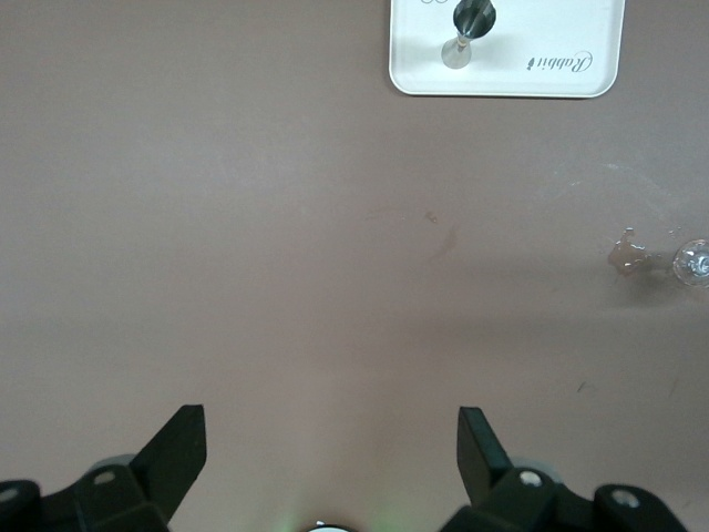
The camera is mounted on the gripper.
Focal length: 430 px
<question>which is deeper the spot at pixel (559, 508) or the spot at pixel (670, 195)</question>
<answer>The spot at pixel (670, 195) is farther.</answer>
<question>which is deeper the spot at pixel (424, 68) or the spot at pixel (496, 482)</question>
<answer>The spot at pixel (424, 68) is farther.</answer>
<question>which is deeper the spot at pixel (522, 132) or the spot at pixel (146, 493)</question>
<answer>The spot at pixel (522, 132) is farther.</answer>
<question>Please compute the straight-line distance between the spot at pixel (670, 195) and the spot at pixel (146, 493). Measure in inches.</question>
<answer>Approximately 28.4 inches.</answer>
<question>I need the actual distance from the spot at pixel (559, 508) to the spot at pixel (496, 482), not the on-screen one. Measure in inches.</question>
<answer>Estimated: 0.7 inches.</answer>
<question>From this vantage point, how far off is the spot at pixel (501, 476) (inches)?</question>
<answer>4.4 inches or so.</answer>
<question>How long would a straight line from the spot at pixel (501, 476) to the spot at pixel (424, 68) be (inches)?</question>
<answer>The distance is about 22.9 inches.</answer>
